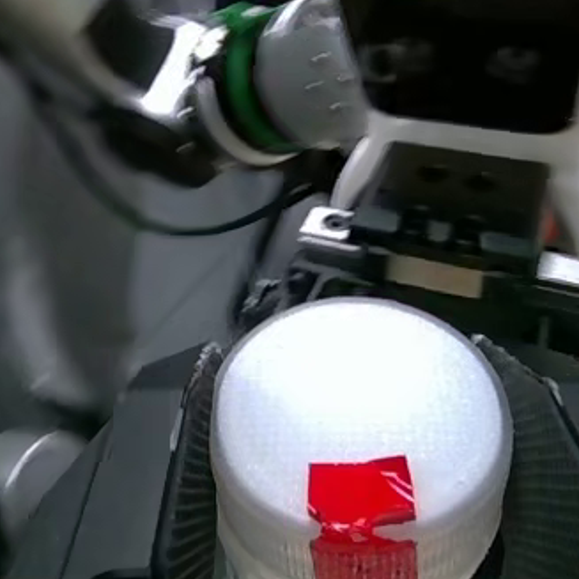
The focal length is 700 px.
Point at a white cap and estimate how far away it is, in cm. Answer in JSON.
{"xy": [344, 383], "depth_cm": 8.6}
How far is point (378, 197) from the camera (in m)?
0.14
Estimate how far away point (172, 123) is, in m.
0.32
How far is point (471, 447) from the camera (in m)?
0.08
